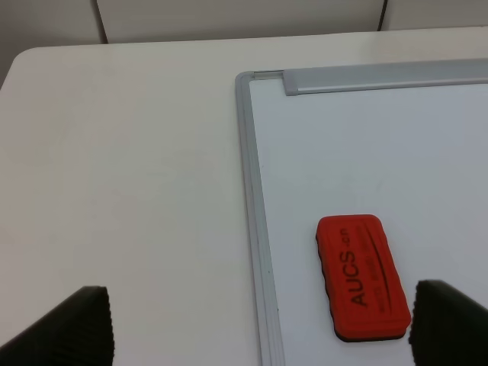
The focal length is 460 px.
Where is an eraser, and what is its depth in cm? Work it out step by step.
Pixel: (370, 310)
Edge pixels: (350, 216), (375, 339)
Apparent span = sqrt((375 - 350)**2 + (339 - 216)**2) = 126 px
True span ~ 10.3 cm
Depth = focal length * true span / apparent span = 460 * 10.3 / 126 = 37.6 cm
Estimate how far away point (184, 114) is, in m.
0.53
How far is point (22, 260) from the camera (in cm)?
40.9
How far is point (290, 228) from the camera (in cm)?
42.5
